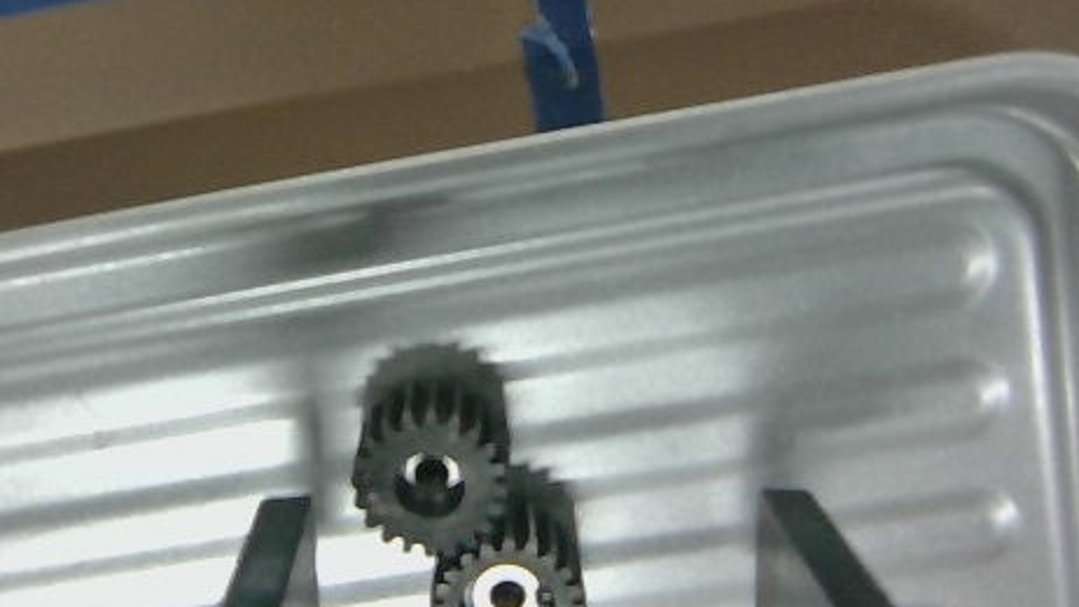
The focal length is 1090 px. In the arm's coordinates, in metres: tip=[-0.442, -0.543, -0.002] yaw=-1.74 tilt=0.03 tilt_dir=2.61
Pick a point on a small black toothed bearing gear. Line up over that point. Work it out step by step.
Small black toothed bearing gear: at (507, 598)
Spot straight below the gripper: (533, 547)
Error right in the picture ≈ -0.004 m
Error up in the picture ≈ -0.003 m
Picture right, in the arm's axes = (cos(yaw), sin(yaw)) = (cos(-1.74), sin(-1.74)) = (-0.168, -0.986)
Picture up, in the arm's axes = (-sin(yaw), cos(yaw)) = (0.986, -0.168)
Move = error right × picture right + error up × picture up = -0.004 × (-0.168, -0.986) + (-0.003) × (0.986, -0.168) = (-0.002, 0.004) m
New position = tip + move = (-0.442, -0.543) + (-0.002, 0.004) = (-0.444, -0.539) m
Distance to move = √((-0.002)² + 0.004²) = 0.004 m
Lined up to begin with (within 0.02 m)? 0.004 < 0.02, so yes
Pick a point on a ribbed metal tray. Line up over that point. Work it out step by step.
Ribbed metal tray: at (897, 295)
Spot straight below the gripper: (533, 547)
Error right in the picture ≈ 0.051 m
Error up in the picture ≈ 0.038 m
Picture right, in the arm's axes = (cos(yaw), sin(yaw)) = (cos(-1.74), sin(-1.74)) = (-0.168, -0.986)
Picture up, in the arm's axes = (-sin(yaw), cos(yaw)) = (0.986, -0.168)
Move = error right × picture right + error up × picture up = 0.051 × (-0.168, -0.986) + 0.038 × (0.986, -0.168) = (0.029, -0.057) m
New position = tip + move = (-0.442, -0.543) + (0.029, -0.057) = (-0.413, -0.600) m
Distance to move = √(0.029² + (-0.057)²) = 0.064 m
Lined up to begin with (within 0.02 m)? 0.064 ≥ 0.02, so no
